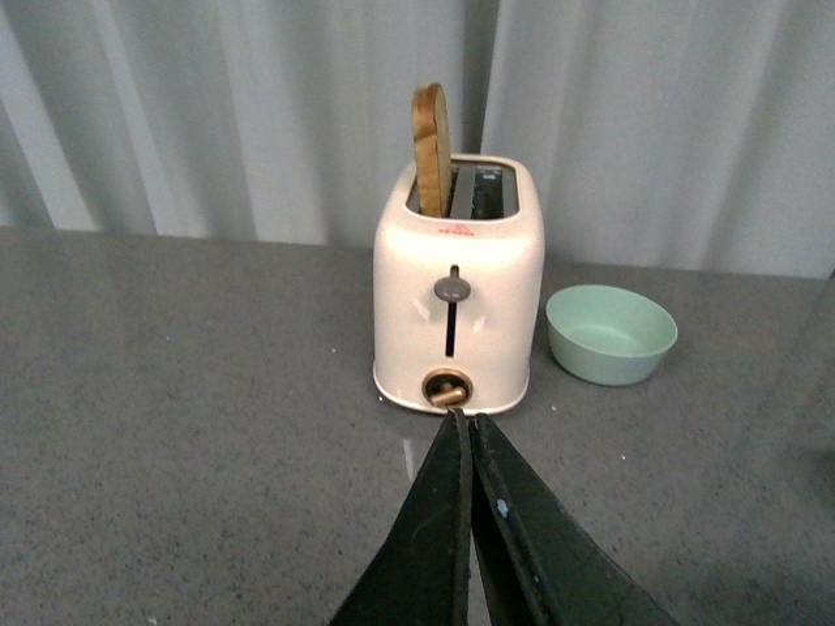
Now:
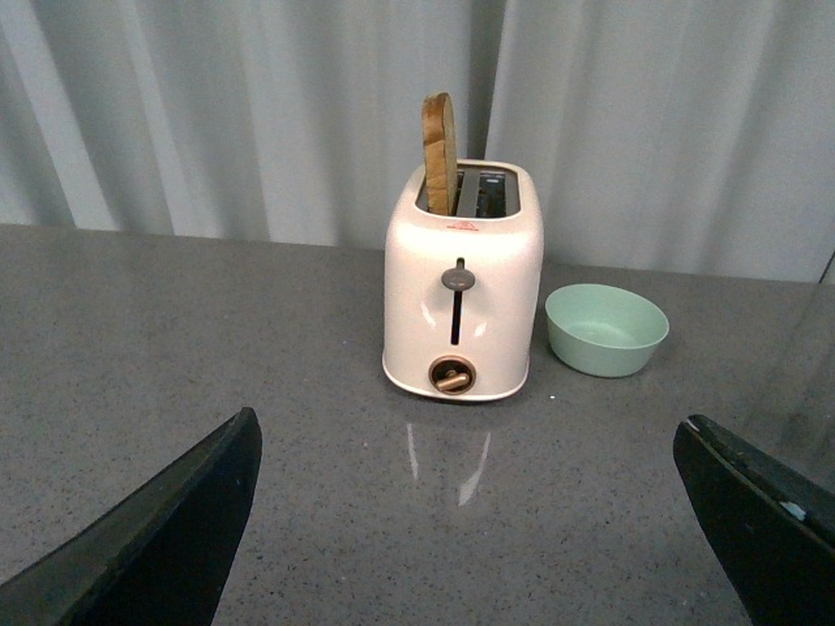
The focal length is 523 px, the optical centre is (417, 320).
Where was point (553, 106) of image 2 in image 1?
[552, 96]
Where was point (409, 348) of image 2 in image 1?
[400, 361]
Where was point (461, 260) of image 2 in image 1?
[455, 267]
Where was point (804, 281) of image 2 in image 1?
[814, 277]
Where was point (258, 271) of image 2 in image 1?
[244, 274]
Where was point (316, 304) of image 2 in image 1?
[304, 308]
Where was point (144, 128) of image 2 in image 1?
[121, 123]
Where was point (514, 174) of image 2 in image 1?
[512, 170]
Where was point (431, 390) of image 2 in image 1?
[425, 405]
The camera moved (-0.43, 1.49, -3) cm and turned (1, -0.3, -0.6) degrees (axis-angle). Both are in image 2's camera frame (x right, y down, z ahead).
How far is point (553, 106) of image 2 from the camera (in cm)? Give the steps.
Match in image 1: (552, 96)
Lens distortion: small
Without the rotation = (552, 96) rotated by (-1, 0.3, 0.6) degrees = (556, 108)
Parallax in x = 556 - 553 = 3 px, too small to triangulate
Depth by eye ≈ 60.9 cm
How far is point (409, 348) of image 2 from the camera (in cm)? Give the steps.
Match in image 1: (400, 361)
Lens distortion: small
Without the rotation = (400, 361) rotated by (-1, 0.3, 0.6) degrees = (402, 370)
Parallax in y = 370 - 348 = 22 px
Pixels from centre = 370 - 320 = 50 px
Depth = (focal length * move down - pixels from centre * move ahead) / parallax = (523 * 1.49 - 50 * (-3)) / 22 = (779.27 - (-150)) / 22 = 929.27 / 22 = 42.2 cm
